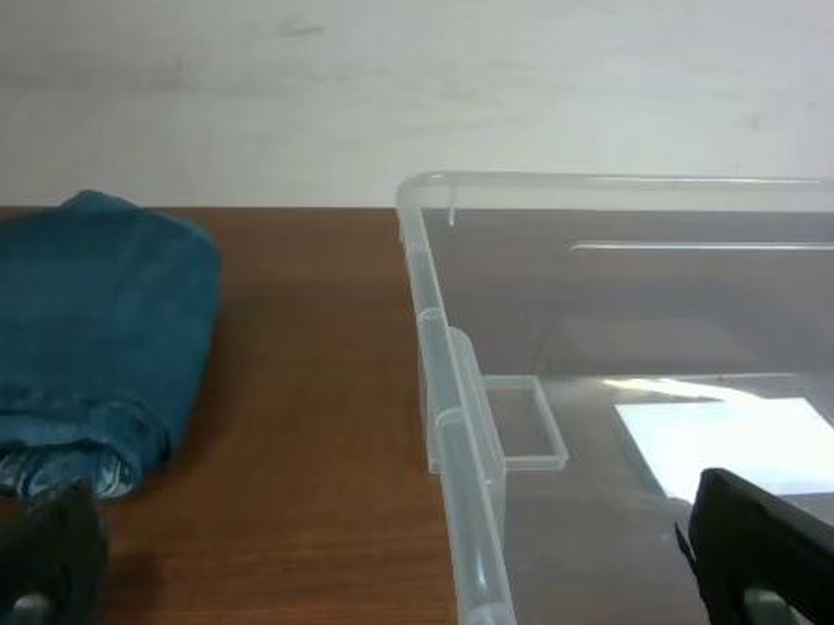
1. If this photo were printed and then turned round through a half circle, which side would the blue cloth at [0, 374] be on, right or left?
Right
2. Which half of the photo, right or left, would you crop off to keep the part of the container at [681, 325]?
Left
